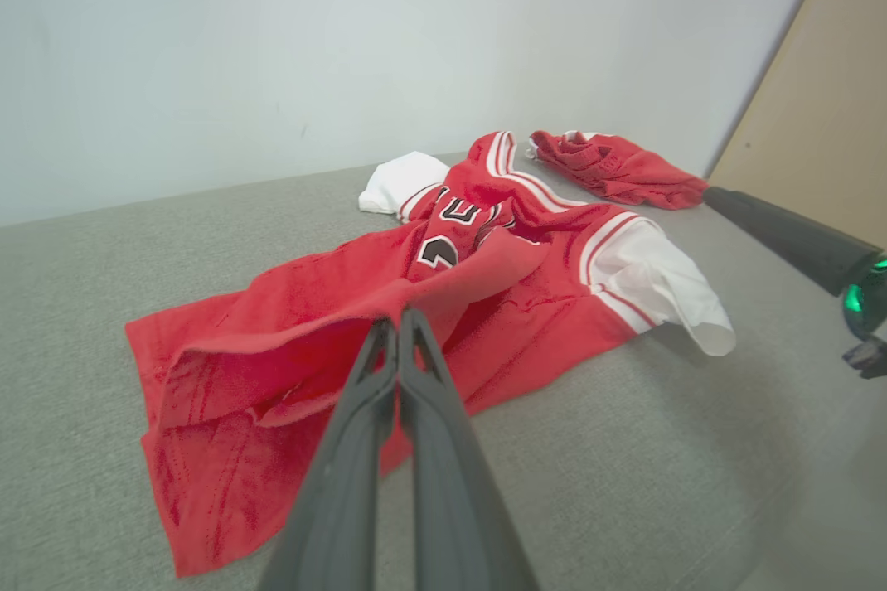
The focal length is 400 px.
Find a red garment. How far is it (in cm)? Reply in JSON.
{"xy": [599, 161], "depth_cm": 43.6}
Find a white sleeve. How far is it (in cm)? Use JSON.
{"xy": [404, 175], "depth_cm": 39.0}
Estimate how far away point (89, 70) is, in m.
0.43
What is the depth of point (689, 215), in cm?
44.5
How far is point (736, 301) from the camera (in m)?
0.34
